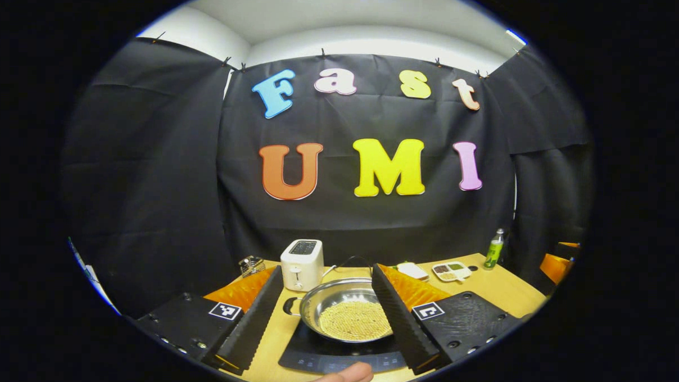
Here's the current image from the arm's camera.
Prompt: Guess how far point (273, 155) is from the lens.
[A] 607.3 cm
[B] 310.8 cm
[C] 159.1 cm
[D] 81.4 cm
Response: [D]

Prompt: Say how far point (418, 179) is from point (349, 94).
[A] 186.5 cm
[B] 59.0 cm
[C] 33.1 cm
[D] 104.8 cm
Response: [B]

Prompt: Find the distance between point (312, 89) and the camera.
[A] 79.7 cm
[B] 135.2 cm
Response: [A]

Prompt: Tell me the distance between point (429, 157) and point (367, 60).
[A] 49.9 cm
[B] 72.4 cm
Response: [B]

Prompt: Tell me the distance from the viewpoint to point (367, 60).
[A] 37.5 cm
[B] 77.9 cm
[C] 18.1 cm
Response: [B]

Prompt: What's the spatial distance between point (273, 155) and point (312, 89)?
[A] 45.2 cm
[B] 28.9 cm
[C] 70.7 cm
[D] 18.5 cm
Response: [A]

Prompt: What's the camera depth reading for point (429, 157)?
[A] 54.6 cm
[B] 37.6 cm
[C] 115.3 cm
[D] 79.3 cm
Response: [D]

Prompt: Estimate depth: point (349, 94).
[A] 79.4 cm
[B] 125.6 cm
Response: [A]

